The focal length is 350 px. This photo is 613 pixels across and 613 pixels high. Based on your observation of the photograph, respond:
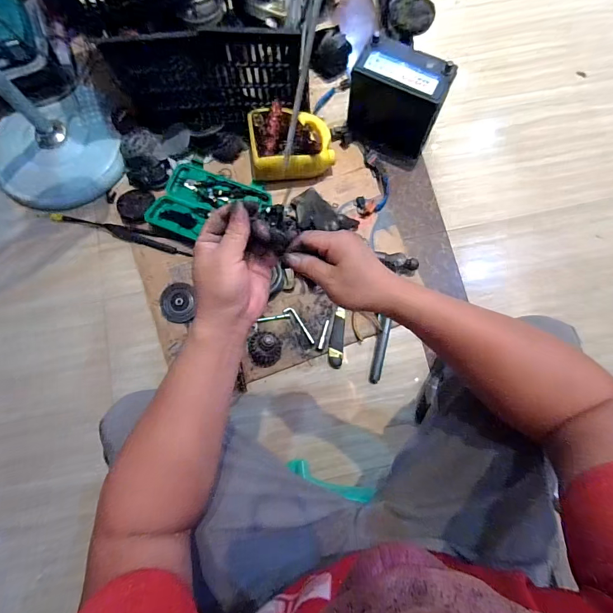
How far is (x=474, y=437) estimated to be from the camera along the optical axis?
0.42m

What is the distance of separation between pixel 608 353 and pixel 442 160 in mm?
722

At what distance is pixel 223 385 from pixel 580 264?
109.0 centimetres

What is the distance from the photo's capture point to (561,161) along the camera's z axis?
3.233 ft

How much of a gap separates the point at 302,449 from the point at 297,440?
0.087 ft

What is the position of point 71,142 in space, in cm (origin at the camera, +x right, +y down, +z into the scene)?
(-67.3, -47.0, 103.0)

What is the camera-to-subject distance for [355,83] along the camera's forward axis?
0.92 metres

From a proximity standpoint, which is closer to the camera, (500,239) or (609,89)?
(500,239)

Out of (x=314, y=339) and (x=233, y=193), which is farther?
(x=233, y=193)

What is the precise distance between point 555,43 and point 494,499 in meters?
1.47

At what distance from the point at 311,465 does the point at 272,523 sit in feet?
1.38

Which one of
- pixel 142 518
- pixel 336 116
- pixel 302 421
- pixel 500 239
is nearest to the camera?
pixel 142 518

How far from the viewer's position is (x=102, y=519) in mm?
312

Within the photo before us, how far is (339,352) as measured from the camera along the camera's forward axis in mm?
876

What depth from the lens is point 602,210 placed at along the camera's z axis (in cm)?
96.1

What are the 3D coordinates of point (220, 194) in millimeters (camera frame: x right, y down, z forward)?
(-239, -310, 982)

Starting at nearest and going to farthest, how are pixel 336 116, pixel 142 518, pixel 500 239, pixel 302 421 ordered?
1. pixel 142 518
2. pixel 302 421
3. pixel 500 239
4. pixel 336 116

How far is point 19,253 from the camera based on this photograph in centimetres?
97.7

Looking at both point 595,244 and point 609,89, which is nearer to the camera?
point 595,244

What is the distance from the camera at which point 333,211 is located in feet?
3.19

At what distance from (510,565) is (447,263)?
72.3 cm

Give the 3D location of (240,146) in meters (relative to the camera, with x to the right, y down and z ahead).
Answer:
(-0.188, -0.455, 1.012)

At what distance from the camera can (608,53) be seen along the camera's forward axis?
1.06 meters
